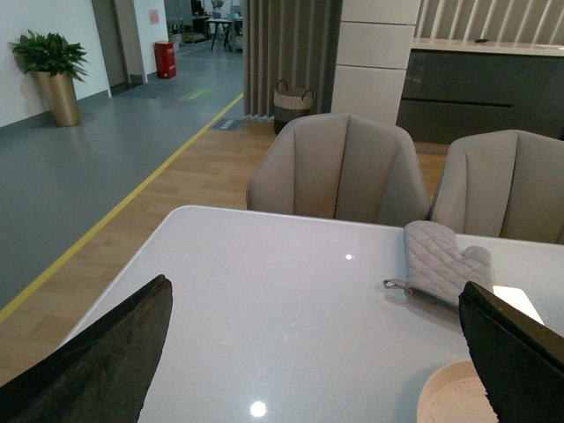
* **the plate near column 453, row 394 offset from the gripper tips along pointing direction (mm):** 183
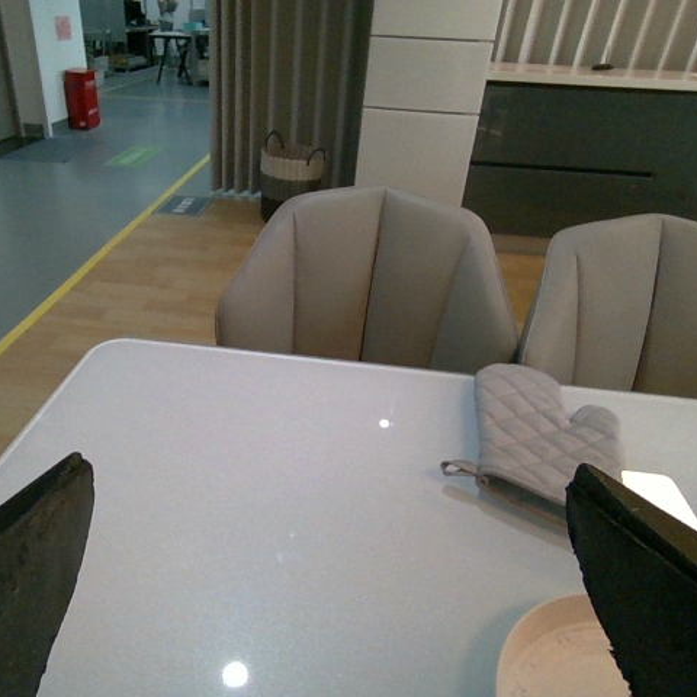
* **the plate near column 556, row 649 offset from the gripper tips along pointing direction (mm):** 184
